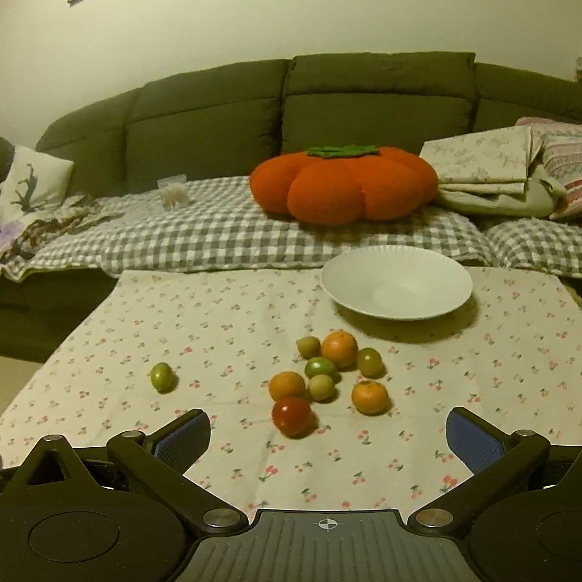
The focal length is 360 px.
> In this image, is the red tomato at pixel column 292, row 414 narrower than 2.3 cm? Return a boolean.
False
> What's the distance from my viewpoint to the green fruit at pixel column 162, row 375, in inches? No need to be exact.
Around 15 in.
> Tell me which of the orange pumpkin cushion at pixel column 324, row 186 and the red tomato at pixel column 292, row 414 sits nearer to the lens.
The red tomato.
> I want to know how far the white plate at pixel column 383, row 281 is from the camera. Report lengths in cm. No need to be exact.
Around 56 cm.
